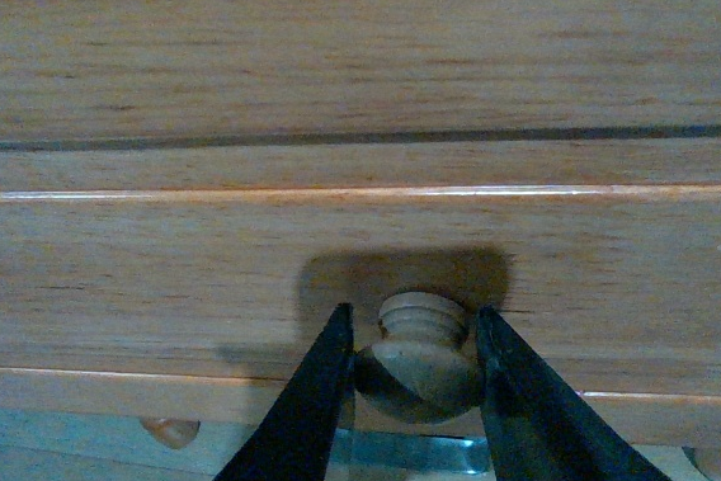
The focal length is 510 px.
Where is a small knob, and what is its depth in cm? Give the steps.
Location: (415, 376)
Endpoints: (418, 292), (418, 421)
Size in pixels = 421 - 292 = 129 px
True size ≈ 2.3 cm
Depth = focal length · true size / size in pixels = 510 · 2.3 / 129 = 9.1 cm
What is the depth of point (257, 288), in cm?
10.2
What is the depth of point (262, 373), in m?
0.131
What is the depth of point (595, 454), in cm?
6.4
